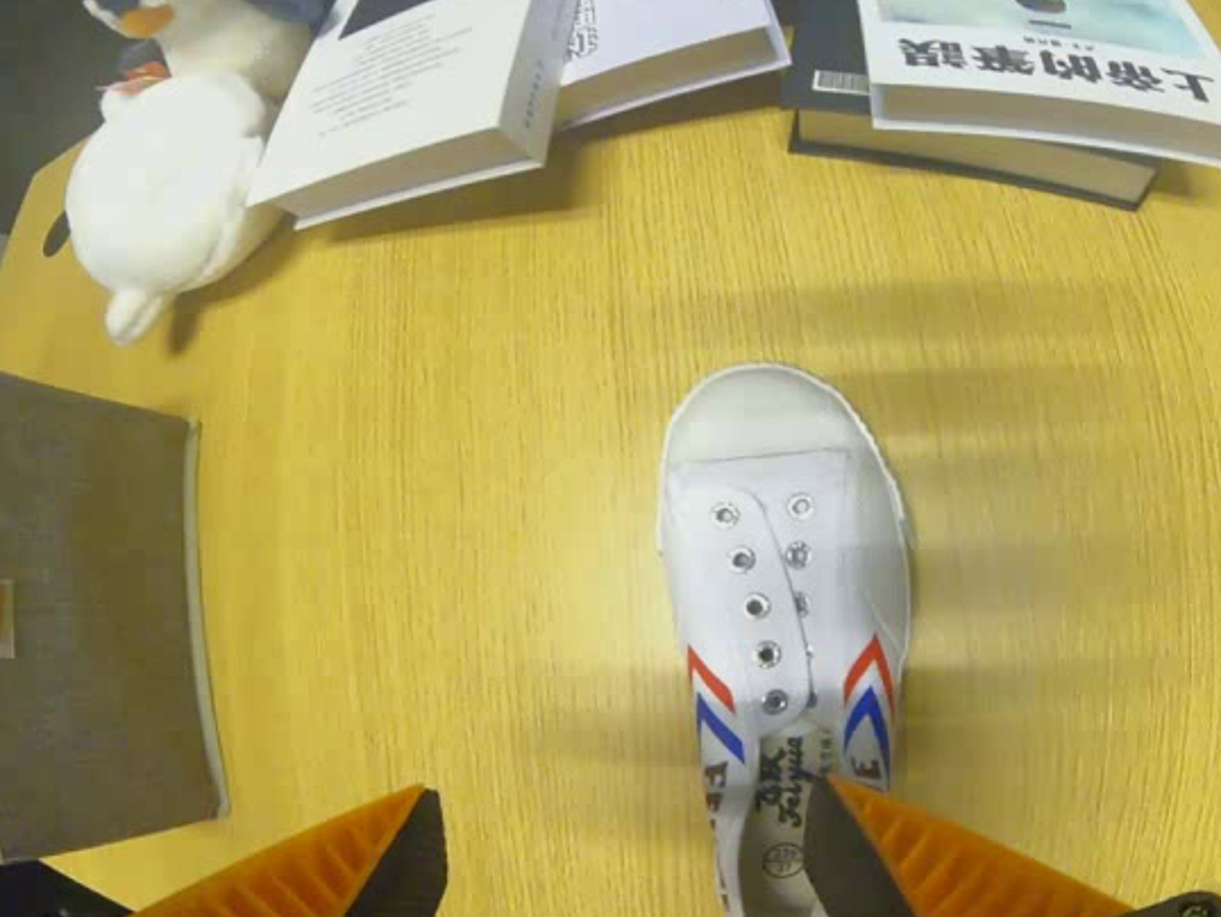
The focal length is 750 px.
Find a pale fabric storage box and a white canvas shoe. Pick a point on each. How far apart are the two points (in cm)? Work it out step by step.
Pale fabric storage box: pixel (28, 627), depth ≈ 25.7 cm
White canvas shoe: pixel (786, 529), depth ≈ 23.5 cm
Offset in the image plane ≈ 32.9 cm
Depth offset = 25.7 - 23.5 = 2.2 cm
Straight-line distance = √(offset in the image plane² + depth offset²) = √(32.9² + 2.2²) = 33.0 cm
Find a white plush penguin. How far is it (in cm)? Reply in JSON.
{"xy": [221, 7], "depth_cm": 28.8}
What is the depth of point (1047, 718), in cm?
23.9
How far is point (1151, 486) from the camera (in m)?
0.237
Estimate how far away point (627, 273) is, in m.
0.320
